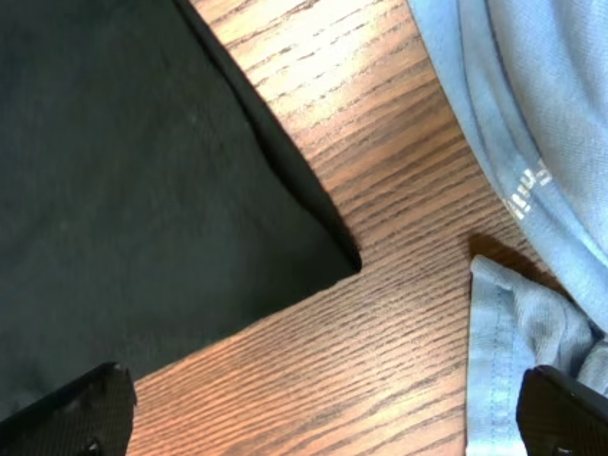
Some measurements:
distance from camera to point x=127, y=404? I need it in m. 0.095
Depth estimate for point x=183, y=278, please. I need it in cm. 17.8
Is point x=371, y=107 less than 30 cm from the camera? Yes
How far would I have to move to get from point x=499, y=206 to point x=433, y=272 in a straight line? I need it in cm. 3.1
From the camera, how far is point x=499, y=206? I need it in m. 0.148
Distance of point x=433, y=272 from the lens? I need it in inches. 6.3
